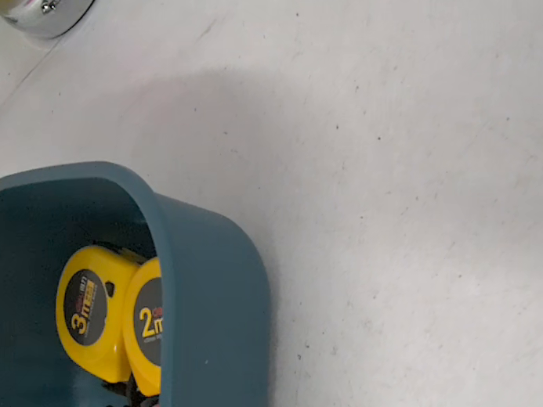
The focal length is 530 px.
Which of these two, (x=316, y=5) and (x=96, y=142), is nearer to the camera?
(x=316, y=5)

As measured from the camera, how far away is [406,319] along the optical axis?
0.183 metres

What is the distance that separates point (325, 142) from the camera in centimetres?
21.8

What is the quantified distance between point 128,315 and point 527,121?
179 millimetres

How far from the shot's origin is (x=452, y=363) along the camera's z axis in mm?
169

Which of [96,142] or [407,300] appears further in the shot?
[96,142]

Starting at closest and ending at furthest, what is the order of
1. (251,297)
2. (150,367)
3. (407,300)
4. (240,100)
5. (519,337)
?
(519,337), (407,300), (251,297), (150,367), (240,100)

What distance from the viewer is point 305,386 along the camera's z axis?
0.679 ft

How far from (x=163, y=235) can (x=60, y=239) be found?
131mm

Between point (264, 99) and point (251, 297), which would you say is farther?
point (264, 99)

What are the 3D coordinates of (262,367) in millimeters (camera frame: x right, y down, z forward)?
(-3, 63, 208)

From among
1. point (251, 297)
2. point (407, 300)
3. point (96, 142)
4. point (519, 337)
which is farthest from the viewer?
point (96, 142)

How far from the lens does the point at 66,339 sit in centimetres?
27.4

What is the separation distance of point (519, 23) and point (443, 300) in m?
0.087

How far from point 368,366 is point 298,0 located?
0.147m

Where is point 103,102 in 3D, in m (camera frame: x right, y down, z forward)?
(-0.096, -0.052, 0.330)

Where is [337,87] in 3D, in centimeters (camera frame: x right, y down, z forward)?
(2.7, -4.2, 21.9)

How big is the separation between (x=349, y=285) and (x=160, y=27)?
0.177 m

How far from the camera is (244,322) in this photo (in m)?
0.200

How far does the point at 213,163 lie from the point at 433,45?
0.376 ft

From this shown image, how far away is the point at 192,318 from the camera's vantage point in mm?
174

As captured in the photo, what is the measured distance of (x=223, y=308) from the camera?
19.0 centimetres

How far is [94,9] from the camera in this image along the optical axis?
348 millimetres
